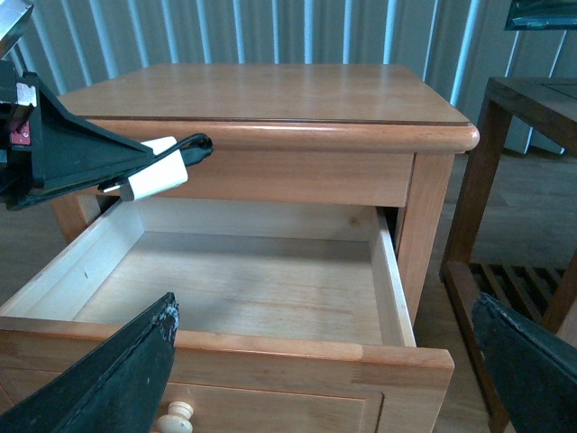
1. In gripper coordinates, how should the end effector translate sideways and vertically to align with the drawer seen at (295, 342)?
Left 0.4 centimeters; down 11.6 centimeters.
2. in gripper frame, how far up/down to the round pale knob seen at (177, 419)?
Down 17.8 centimeters.
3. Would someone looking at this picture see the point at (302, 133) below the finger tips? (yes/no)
No.
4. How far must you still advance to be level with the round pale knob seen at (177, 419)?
Roughly 7.2 centimeters.
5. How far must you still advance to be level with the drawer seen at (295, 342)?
Roughly 8.7 centimeters.
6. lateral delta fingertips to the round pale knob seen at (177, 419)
Left 8.7 centimeters.
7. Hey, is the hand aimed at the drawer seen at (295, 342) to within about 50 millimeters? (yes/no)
No.
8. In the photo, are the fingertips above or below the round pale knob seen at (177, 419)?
Above.
